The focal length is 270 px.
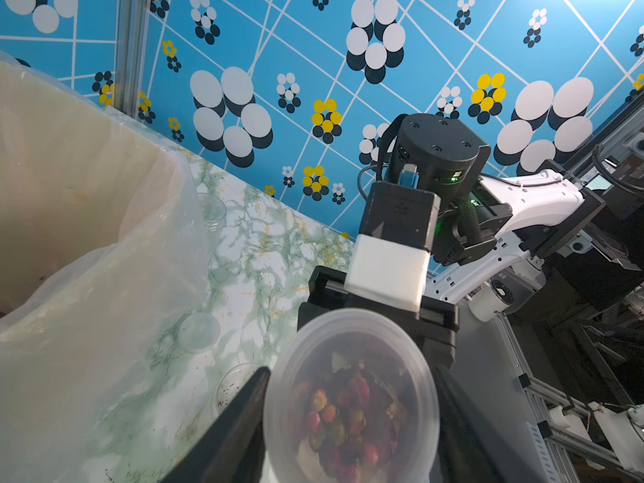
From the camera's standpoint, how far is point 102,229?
32.9cm

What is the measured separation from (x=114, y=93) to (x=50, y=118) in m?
0.549

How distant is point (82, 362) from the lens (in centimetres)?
16.6

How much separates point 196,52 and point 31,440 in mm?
706

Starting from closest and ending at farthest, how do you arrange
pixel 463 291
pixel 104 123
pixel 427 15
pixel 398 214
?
pixel 398 214 → pixel 104 123 → pixel 463 291 → pixel 427 15

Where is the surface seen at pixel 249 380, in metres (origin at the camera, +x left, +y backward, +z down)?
(0.022, -0.088, 0.040)

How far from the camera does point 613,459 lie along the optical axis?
25.84 inches

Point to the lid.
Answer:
(350,335)

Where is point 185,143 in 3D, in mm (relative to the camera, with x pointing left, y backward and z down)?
(375, -776, -257)

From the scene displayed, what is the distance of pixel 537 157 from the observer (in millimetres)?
626

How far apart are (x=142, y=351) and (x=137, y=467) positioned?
0.699ft

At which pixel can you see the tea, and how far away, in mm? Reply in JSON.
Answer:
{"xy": [343, 418], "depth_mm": 83}

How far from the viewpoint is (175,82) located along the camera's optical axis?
26.83 inches

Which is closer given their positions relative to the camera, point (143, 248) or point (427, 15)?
point (143, 248)

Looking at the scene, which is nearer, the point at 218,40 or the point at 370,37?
the point at 370,37

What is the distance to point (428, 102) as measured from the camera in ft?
1.985

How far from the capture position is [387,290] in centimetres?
10.7

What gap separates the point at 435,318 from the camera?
173mm

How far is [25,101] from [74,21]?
41.7 centimetres
